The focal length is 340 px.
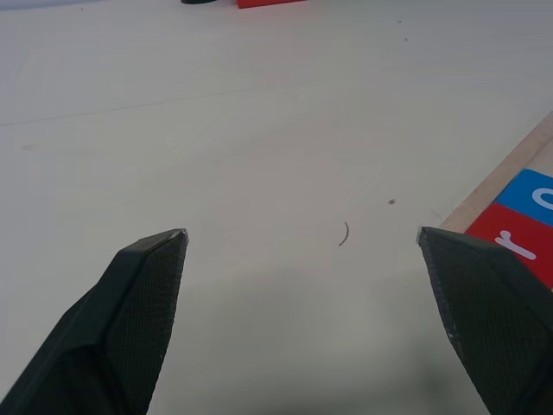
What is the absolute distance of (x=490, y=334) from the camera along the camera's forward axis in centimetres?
7.2

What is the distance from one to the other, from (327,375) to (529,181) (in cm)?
12.8

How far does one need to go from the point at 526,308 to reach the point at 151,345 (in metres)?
0.076

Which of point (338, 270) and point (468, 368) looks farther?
point (338, 270)

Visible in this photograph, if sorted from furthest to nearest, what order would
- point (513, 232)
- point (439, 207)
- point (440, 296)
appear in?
point (439, 207) > point (513, 232) > point (440, 296)

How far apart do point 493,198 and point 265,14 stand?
33.8 centimetres

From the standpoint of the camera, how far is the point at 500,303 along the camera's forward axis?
0.069 metres

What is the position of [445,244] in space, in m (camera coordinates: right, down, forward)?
(0.043, 0.009, 0.087)

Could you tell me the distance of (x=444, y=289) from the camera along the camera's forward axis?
89mm

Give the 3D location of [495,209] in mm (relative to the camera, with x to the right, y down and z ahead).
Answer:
(94, 0, 144)

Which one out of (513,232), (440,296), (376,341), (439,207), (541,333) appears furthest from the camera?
(439,207)

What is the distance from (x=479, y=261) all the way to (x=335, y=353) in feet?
0.193

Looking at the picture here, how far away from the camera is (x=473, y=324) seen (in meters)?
0.078

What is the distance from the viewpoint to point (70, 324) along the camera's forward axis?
6.0 cm

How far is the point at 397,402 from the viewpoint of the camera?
9.8 centimetres

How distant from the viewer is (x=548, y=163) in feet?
0.546

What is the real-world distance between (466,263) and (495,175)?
11.9 centimetres

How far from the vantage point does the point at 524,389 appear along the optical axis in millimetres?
62

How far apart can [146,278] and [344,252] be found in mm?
92

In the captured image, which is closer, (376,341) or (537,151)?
(376,341)

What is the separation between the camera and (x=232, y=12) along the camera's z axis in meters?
0.399

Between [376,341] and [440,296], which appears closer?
[440,296]

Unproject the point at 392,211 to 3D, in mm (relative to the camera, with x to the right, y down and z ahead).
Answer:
(55, 1, 161)
